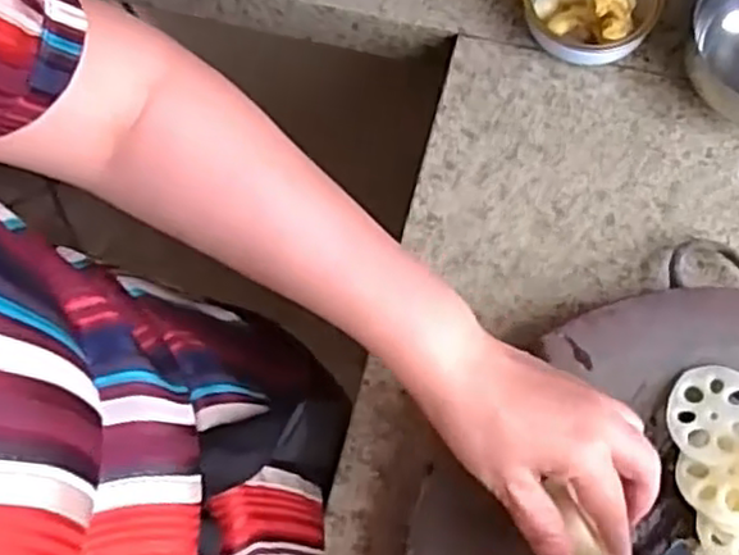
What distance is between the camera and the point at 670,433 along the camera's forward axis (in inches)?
17.95

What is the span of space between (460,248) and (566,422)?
18.6cm

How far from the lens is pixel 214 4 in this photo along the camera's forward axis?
2.175 feet

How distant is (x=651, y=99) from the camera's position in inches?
22.43

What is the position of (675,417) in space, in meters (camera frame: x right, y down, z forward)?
(0.176, 0.079, 0.460)

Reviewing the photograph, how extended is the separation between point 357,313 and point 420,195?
19.3 centimetres

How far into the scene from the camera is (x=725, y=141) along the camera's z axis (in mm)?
554

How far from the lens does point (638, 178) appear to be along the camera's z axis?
1.813 feet

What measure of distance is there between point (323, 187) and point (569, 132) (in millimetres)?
246

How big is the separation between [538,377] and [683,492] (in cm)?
11.8

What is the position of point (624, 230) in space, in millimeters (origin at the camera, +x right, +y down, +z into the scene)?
(176, -33, 545)

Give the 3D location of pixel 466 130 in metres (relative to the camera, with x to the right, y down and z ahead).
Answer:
(0.072, -0.107, 0.579)

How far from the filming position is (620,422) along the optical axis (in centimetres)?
41.1

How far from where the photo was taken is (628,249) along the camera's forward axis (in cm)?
54.2

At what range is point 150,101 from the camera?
1.191 feet

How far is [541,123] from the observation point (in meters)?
0.572
